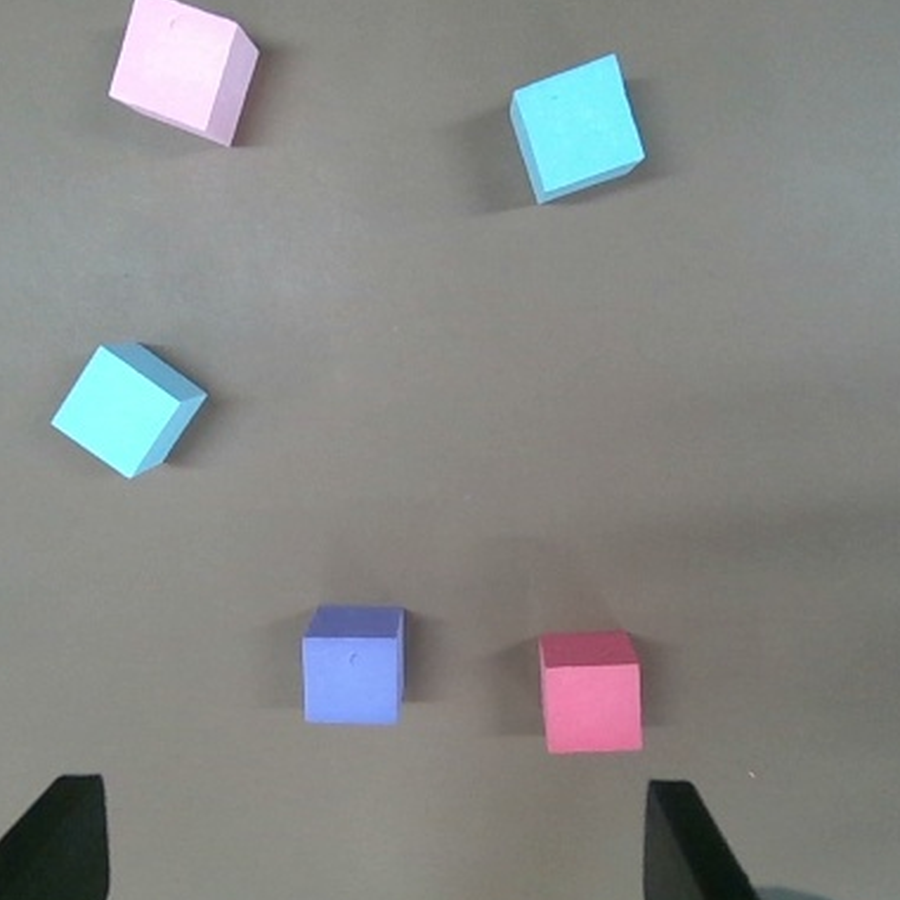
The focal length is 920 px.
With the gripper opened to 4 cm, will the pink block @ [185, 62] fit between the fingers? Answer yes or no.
no
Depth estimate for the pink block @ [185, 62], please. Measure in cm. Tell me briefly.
The depth of the pink block @ [185, 62] is 52.2 cm.
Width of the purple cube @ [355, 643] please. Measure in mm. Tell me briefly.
For the purple cube @ [355, 643], the width is 64 mm.
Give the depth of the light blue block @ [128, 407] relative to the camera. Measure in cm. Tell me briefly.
The light blue block @ [128, 407] has a depth from the camera of 56.2 cm.
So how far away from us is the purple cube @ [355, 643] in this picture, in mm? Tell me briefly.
The purple cube @ [355, 643] appears at a camera distance of 586 mm.
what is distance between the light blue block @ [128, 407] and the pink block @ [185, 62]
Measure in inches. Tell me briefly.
Between the light blue block @ [128, 407] and the pink block @ [185, 62], the distance is 8.0 in.
